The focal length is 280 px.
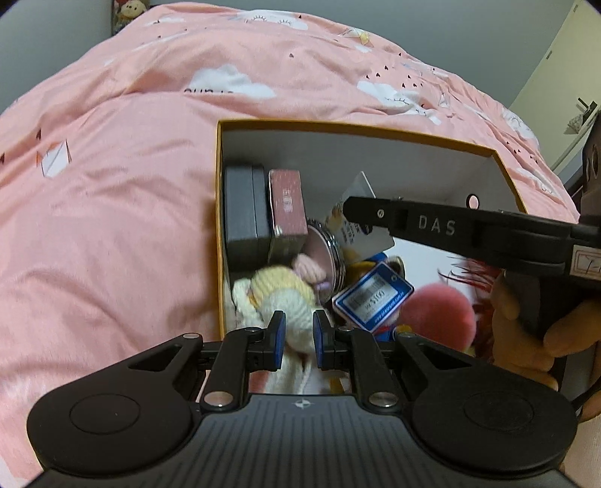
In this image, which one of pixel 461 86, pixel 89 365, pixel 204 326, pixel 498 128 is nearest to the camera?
pixel 89 365

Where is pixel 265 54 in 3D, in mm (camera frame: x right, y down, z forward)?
(-62, -336, 394)

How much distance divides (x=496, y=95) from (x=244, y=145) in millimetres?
2733

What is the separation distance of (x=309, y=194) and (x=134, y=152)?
190 millimetres

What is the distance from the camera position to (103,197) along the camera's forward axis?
0.604ft

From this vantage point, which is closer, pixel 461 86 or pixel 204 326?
pixel 204 326

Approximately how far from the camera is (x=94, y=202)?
176 millimetres

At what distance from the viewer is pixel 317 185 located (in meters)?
0.29

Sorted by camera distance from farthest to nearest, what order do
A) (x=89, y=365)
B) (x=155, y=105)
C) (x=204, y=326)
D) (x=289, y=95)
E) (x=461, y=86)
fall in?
1. (x=461, y=86)
2. (x=289, y=95)
3. (x=155, y=105)
4. (x=204, y=326)
5. (x=89, y=365)

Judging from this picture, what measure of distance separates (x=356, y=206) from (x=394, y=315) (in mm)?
92

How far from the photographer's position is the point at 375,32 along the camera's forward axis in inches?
59.19

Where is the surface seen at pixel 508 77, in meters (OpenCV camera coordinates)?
(1.821, -1.526, 1.602)

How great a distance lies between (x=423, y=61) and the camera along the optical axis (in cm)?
165.9

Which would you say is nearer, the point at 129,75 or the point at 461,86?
the point at 129,75

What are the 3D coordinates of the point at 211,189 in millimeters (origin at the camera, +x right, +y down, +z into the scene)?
(-83, -57, 246)

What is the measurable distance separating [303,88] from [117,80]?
0.32m

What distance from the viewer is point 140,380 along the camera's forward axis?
0.06 metres

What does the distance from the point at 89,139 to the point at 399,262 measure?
369mm

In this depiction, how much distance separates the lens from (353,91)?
0.46 m

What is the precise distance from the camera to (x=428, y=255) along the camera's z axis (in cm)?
31.1

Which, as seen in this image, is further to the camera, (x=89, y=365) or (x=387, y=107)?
(x=387, y=107)

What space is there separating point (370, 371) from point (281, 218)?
0.14 m

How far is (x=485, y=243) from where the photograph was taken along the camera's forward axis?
9.0 centimetres
